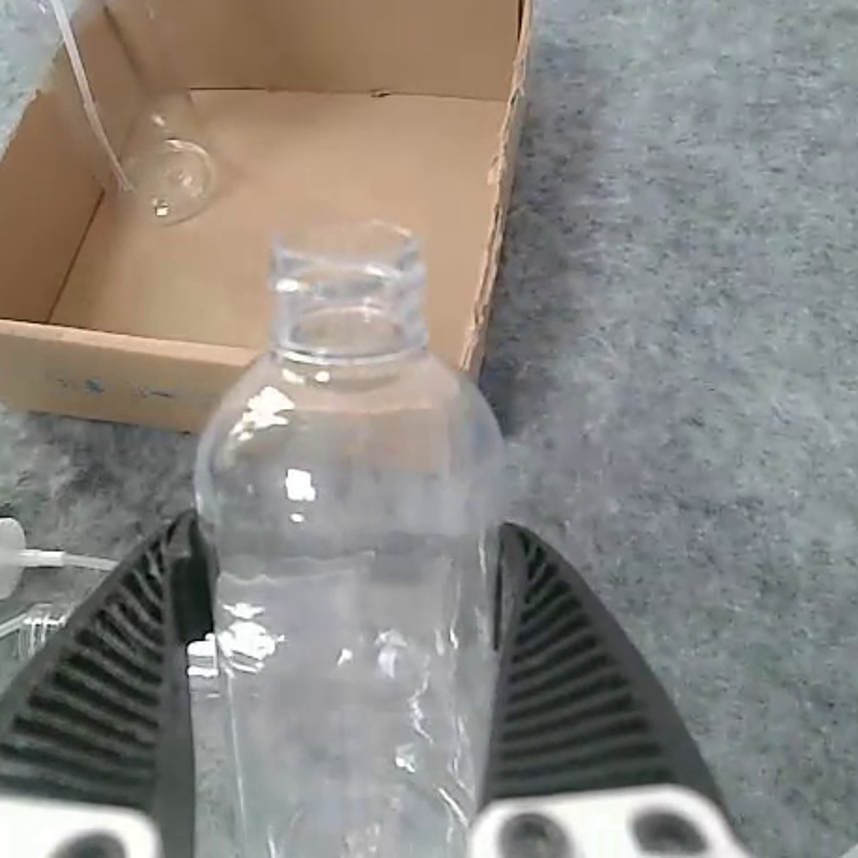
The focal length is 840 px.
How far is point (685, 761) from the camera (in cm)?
8.4
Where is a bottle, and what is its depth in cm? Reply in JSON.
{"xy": [352, 455], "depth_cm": 12.5}
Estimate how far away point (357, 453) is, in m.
0.125
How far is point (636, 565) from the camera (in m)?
0.224
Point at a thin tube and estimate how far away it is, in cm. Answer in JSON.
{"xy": [10, 625], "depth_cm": 24.7}
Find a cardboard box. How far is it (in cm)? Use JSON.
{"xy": [359, 86], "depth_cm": 31.7}
